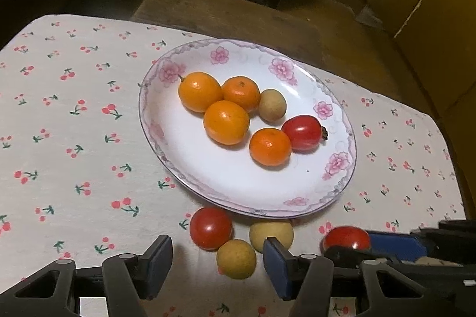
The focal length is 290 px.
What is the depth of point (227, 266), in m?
0.179
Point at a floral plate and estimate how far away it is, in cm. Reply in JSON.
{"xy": [221, 174], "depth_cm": 22.0}
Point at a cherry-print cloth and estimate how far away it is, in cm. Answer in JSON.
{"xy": [42, 167], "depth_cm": 19.0}
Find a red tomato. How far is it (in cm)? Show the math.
Position in the image: (211, 226)
Opposite edges: (192, 240), (227, 214)
Span in pixels = √((227 − 192)² + (240 − 214)²) = 44 px
Physical span ≈ 2.8 cm
Depth = focal length × physical span / span in pixels = 290 × 2.8 / 44 = 18.5 cm
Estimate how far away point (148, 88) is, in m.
0.212
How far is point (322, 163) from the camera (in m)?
0.243
